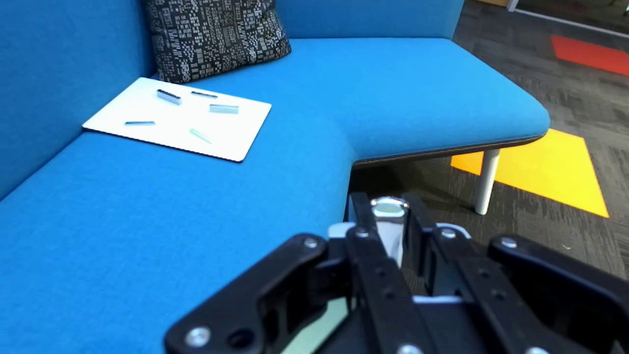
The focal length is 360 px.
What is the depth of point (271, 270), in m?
0.106
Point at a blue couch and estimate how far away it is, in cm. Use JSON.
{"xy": [138, 220], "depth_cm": 52.2}
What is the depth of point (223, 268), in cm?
49.6
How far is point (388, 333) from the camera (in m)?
0.074
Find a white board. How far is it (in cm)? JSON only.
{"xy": [228, 129], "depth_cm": 67.6}
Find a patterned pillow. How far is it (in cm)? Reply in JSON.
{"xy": [217, 36], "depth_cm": 79.6}
